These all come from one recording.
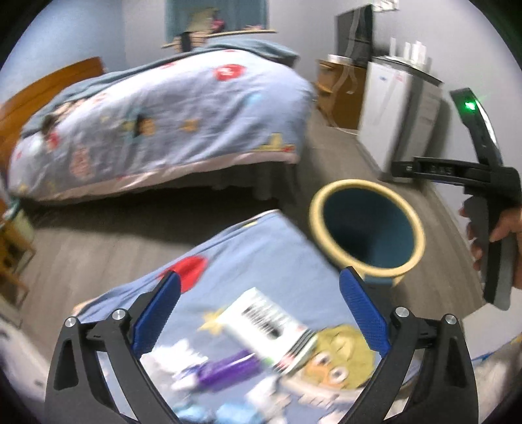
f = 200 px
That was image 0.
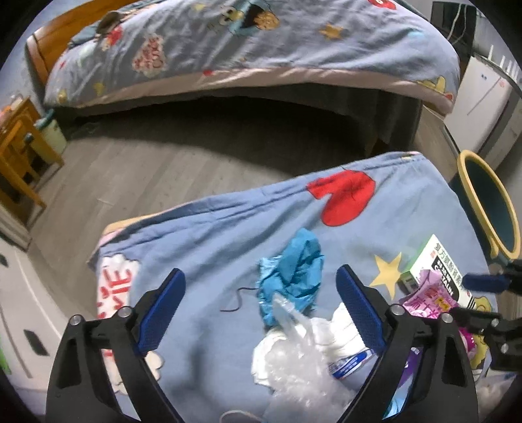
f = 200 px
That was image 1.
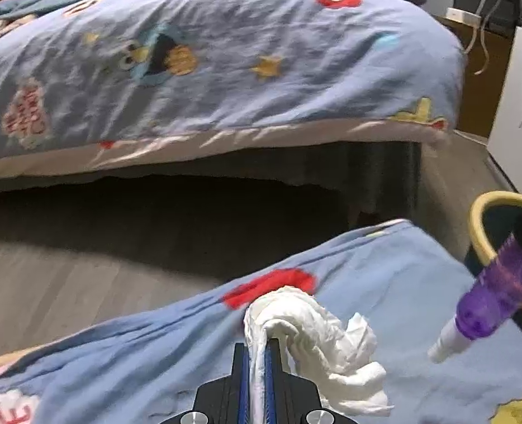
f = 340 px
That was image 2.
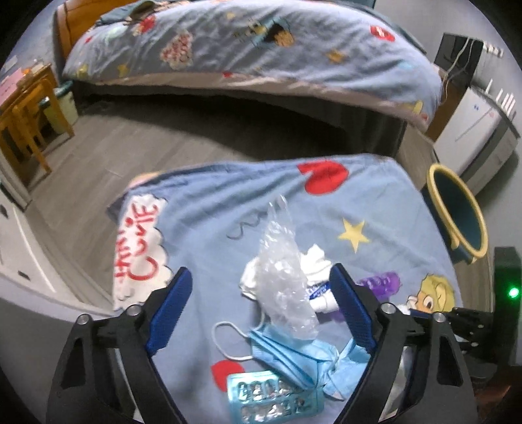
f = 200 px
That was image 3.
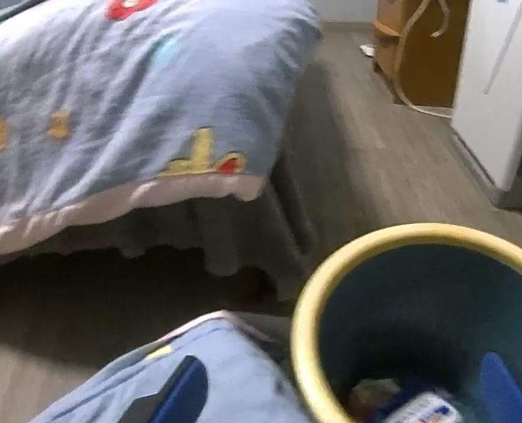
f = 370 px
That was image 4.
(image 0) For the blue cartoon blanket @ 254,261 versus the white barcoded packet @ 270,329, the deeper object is the blue cartoon blanket.
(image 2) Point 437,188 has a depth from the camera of 0.94 m.
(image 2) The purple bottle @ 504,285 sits 0.15 m from the camera.
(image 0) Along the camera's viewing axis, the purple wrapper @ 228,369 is 0.21 m out.
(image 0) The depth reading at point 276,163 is 0.55 m.
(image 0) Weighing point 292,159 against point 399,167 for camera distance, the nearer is point 399,167.
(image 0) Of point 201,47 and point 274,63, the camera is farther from point 201,47.
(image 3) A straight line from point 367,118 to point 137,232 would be 0.61 m long.
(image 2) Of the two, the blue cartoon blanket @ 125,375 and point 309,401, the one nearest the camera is point 309,401.
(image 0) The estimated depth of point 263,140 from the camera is 0.39 m.
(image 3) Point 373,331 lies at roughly 0.06 m from the camera.
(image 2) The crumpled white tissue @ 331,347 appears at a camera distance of 0.13 m.
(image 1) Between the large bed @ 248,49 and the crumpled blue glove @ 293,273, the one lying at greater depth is the large bed.
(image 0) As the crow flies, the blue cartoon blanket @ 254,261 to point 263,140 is 0.24 m.
